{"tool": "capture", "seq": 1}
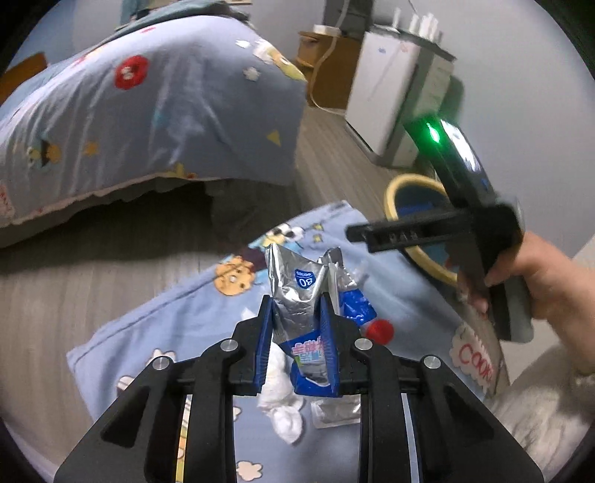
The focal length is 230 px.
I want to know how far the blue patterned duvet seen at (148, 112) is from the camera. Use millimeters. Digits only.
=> 315
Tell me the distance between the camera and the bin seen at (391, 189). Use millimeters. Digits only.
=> 384
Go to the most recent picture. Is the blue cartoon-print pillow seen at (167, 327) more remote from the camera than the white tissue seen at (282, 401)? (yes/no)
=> yes
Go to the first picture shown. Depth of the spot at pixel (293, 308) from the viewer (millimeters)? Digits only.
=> 116
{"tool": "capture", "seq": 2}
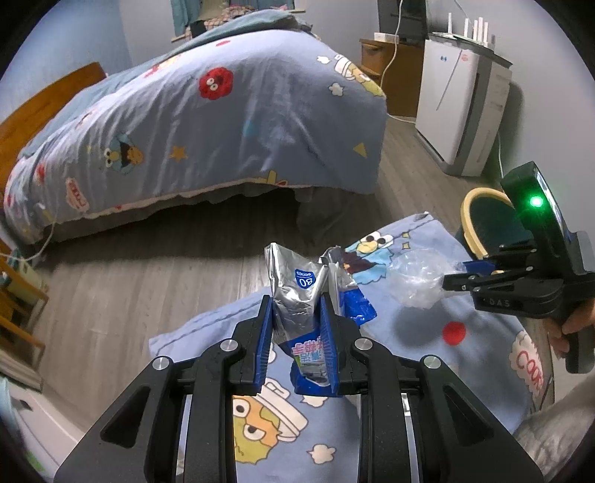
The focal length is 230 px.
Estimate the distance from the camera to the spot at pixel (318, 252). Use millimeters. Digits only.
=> 635
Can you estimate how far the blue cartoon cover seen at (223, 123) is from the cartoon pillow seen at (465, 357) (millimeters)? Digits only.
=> 600
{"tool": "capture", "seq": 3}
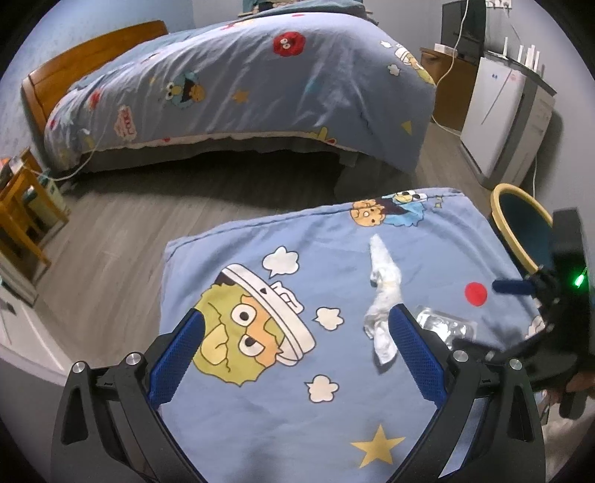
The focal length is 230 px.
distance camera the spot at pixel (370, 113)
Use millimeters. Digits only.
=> 435
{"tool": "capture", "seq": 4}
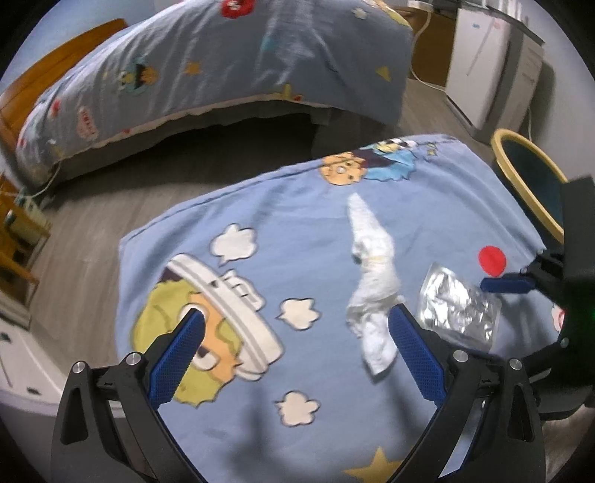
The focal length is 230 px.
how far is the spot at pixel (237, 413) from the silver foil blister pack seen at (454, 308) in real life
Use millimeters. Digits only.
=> 200
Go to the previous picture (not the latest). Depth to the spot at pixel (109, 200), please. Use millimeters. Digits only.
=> 767
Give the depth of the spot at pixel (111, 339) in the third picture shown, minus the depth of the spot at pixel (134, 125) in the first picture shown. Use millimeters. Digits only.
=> 110
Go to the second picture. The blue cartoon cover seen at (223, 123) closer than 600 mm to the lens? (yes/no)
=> yes
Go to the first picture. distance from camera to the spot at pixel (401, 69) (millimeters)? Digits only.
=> 579
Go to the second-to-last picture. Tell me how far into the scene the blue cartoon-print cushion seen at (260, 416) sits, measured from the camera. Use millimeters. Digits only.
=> 178
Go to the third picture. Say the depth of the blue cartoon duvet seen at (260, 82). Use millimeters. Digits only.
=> 448
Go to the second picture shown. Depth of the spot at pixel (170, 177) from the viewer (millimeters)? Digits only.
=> 489
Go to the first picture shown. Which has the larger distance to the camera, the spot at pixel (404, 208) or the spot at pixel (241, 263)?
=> spot at pixel (404, 208)
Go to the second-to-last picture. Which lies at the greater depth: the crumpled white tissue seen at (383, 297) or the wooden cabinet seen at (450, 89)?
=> wooden cabinet
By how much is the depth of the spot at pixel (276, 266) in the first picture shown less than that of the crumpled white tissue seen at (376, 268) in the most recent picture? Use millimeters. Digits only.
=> 31
